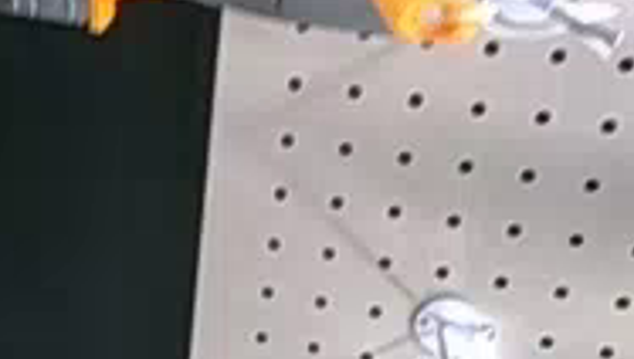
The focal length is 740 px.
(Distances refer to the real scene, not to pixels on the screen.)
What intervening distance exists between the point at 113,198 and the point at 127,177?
16 mm

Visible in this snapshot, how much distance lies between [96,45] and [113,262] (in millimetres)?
129

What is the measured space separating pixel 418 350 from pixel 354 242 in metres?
0.07

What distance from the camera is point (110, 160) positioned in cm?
40.0

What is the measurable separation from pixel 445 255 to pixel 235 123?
0.412 ft

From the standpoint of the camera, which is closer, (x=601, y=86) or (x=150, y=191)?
(x=601, y=86)

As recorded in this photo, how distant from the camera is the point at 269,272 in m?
0.40

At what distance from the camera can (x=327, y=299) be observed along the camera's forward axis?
40.2 centimetres

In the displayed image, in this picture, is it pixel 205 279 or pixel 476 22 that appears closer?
pixel 476 22

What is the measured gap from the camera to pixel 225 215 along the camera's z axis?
0.39m

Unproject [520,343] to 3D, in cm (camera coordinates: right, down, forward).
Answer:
(10.2, 8.5, 40.3)

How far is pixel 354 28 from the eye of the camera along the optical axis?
27.0 cm

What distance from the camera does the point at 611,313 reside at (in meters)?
0.39

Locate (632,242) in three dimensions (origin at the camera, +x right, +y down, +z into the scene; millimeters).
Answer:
(147, 30, 380)

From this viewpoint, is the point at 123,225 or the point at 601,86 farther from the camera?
the point at 123,225

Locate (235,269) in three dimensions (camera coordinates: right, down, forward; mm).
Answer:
(-45, 49, 399)

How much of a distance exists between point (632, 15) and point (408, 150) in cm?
11.2

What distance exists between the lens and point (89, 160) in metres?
0.40

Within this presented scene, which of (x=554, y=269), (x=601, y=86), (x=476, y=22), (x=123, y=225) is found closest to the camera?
(x=476, y=22)

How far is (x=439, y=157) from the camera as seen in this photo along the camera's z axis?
0.37 metres

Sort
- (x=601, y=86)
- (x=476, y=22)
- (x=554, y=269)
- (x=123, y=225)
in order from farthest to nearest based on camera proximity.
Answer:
(x=123, y=225), (x=554, y=269), (x=601, y=86), (x=476, y=22)

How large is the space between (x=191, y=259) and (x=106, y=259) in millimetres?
51

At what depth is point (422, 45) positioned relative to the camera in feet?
1.16
